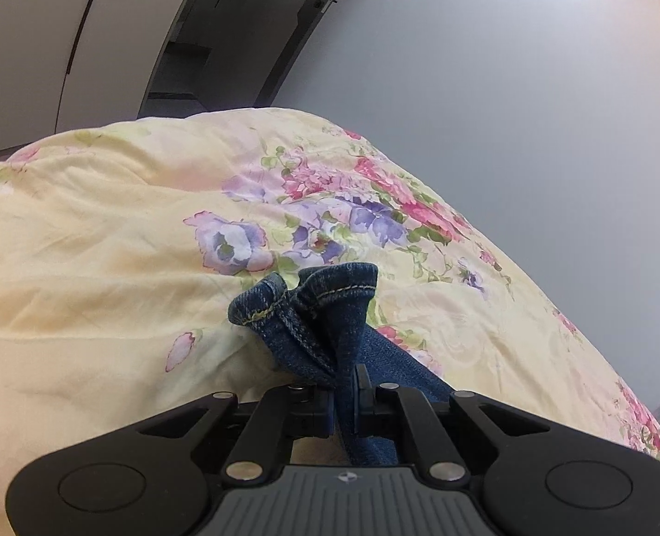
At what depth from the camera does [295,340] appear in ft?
0.379

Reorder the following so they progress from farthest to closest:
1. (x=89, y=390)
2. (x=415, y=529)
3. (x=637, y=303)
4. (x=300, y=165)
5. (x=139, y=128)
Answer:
(x=637, y=303)
(x=300, y=165)
(x=139, y=128)
(x=89, y=390)
(x=415, y=529)

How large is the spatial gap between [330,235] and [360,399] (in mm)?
286

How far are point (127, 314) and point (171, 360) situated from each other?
0.040 metres

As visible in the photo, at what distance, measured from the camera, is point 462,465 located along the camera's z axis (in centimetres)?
5.9

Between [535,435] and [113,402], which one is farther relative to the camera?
[113,402]

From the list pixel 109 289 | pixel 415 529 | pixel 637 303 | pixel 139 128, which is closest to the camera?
pixel 415 529

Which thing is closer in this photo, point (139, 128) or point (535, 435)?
point (535, 435)

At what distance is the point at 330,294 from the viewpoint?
0.108m

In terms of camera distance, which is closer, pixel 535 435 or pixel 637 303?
pixel 535 435

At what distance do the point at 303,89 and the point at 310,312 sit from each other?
228.0 centimetres

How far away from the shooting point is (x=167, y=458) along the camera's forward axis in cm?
5.8

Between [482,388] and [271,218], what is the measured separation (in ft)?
0.936

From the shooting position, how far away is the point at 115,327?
0.173 meters

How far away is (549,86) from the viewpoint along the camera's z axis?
53.64 inches

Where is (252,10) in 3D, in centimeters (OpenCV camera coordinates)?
(-54.6, -176.2, 183.2)

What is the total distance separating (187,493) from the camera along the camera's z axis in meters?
0.049

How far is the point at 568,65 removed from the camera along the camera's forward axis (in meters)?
1.268

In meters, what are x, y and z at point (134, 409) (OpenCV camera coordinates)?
(-0.103, 0.072, 0.149)

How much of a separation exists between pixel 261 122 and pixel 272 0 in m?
1.965

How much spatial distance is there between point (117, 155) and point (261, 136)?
0.233m

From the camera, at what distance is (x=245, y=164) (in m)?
0.404

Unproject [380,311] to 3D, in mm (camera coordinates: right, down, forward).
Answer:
(50, 42, 338)
